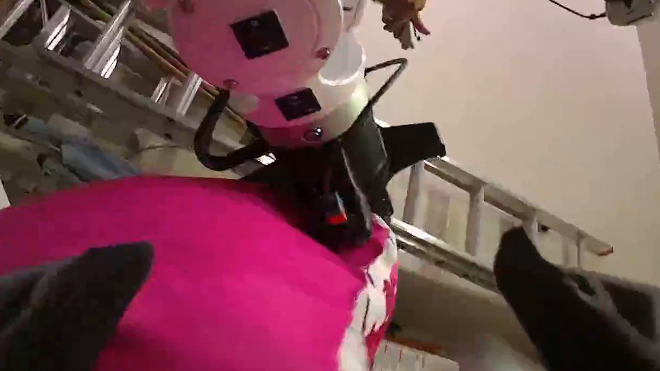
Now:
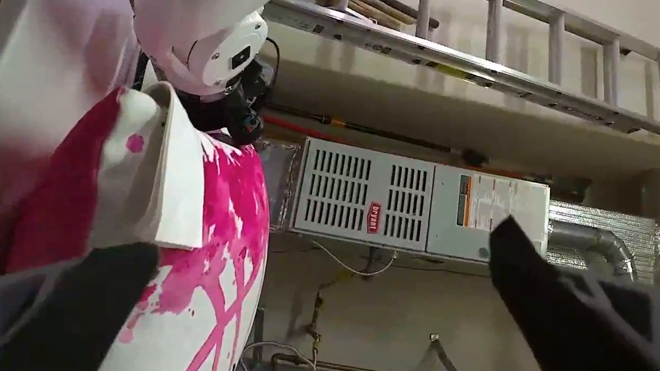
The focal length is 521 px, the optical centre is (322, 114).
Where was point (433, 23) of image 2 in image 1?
hidden
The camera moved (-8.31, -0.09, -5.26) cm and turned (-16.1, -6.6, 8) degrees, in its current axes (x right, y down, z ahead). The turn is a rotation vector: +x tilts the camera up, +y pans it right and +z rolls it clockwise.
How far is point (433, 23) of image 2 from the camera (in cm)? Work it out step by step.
Match in image 1: hidden, so can't triangulate
Estimated depth ≈ 204.0 cm
